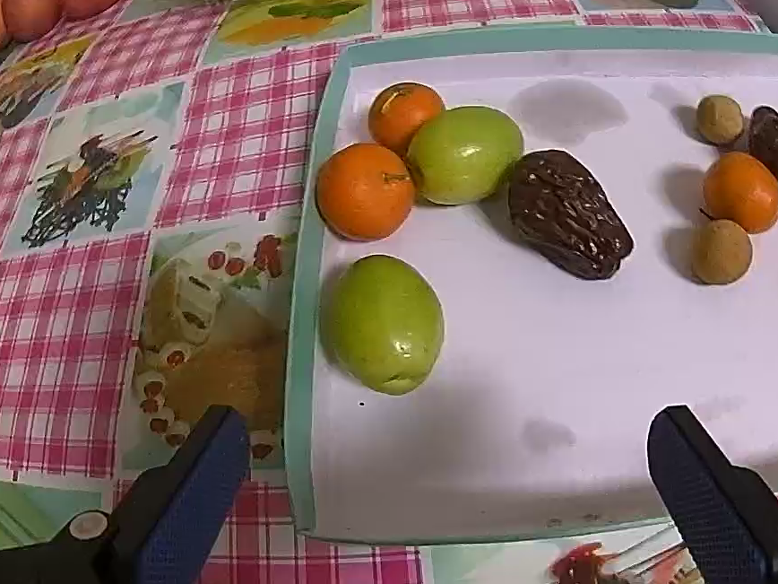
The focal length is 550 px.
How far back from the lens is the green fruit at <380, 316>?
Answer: 171mm
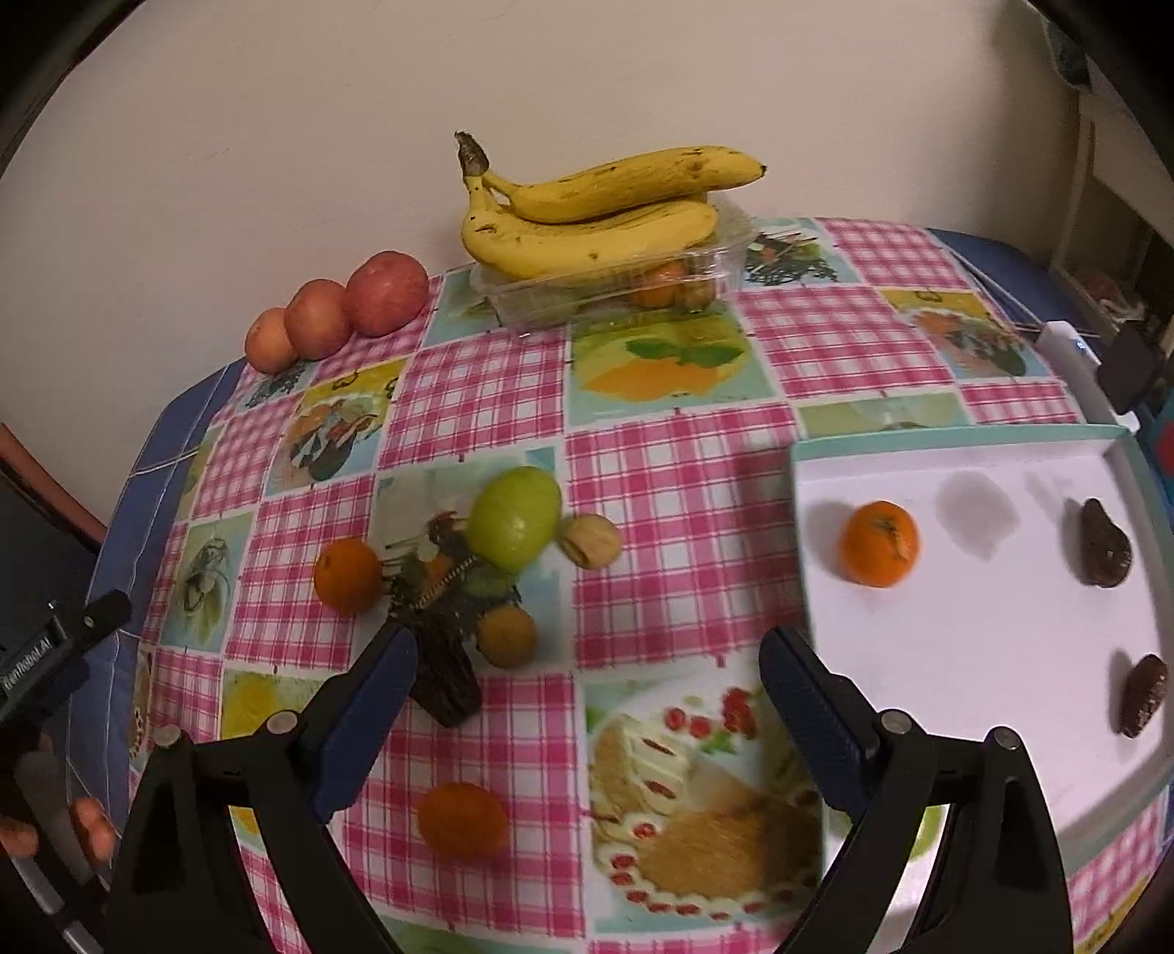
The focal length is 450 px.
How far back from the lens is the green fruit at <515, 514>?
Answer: 186mm
